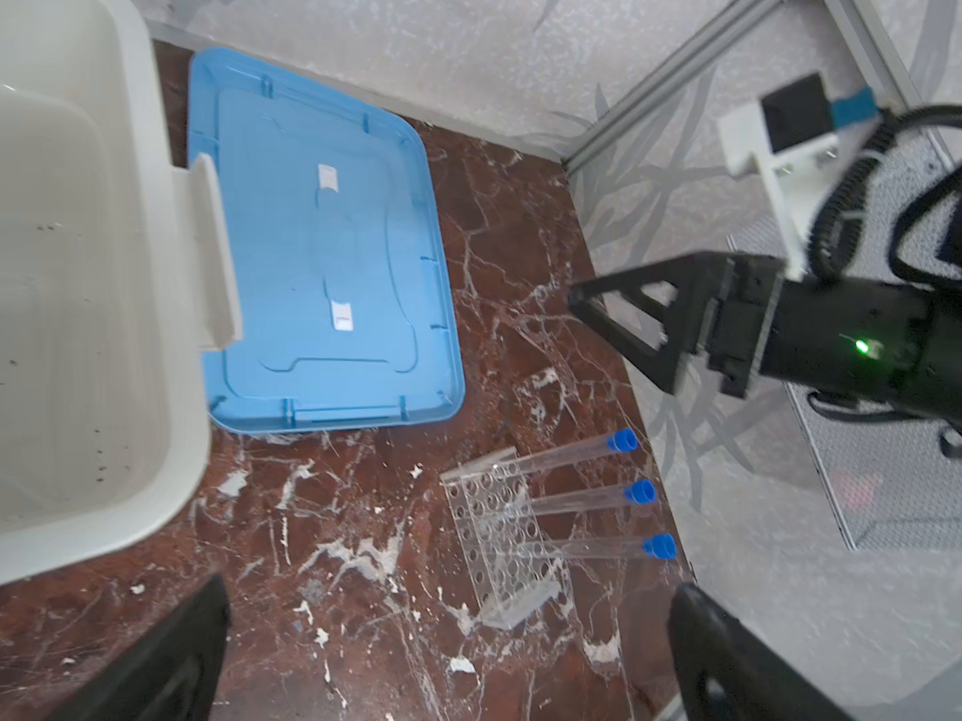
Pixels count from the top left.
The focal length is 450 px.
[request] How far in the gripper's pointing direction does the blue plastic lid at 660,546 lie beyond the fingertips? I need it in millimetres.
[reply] 178
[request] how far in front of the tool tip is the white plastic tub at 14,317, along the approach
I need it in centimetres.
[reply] 20.1
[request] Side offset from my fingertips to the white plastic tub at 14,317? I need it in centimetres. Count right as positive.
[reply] -26.5
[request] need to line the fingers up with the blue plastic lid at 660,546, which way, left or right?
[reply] right
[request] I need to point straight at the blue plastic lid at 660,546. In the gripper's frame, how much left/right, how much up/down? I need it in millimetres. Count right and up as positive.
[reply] (164, -184)
